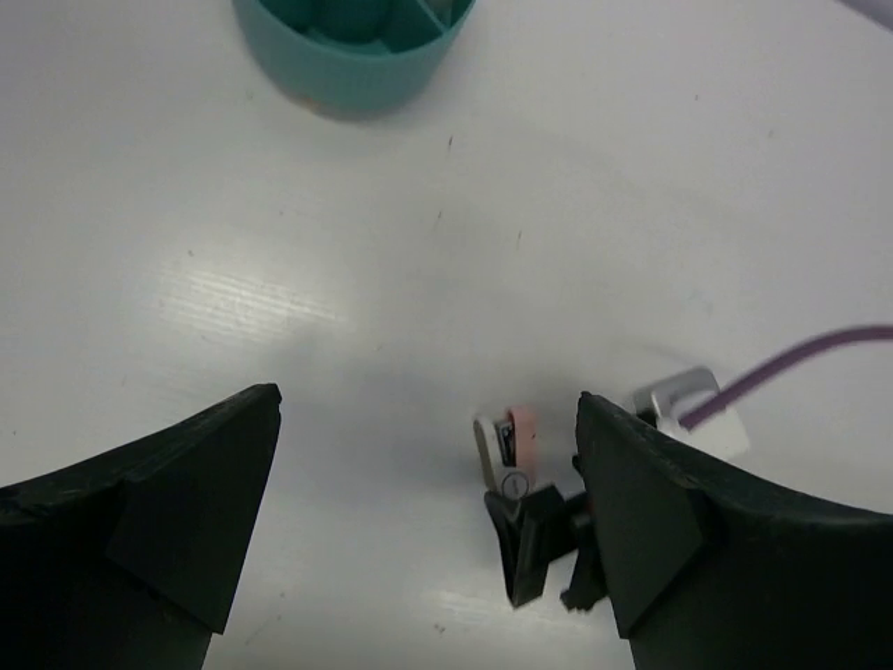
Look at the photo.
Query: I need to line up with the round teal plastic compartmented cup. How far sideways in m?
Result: left 0.033
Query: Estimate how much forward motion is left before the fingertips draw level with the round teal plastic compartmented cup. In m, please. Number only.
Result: 0.286
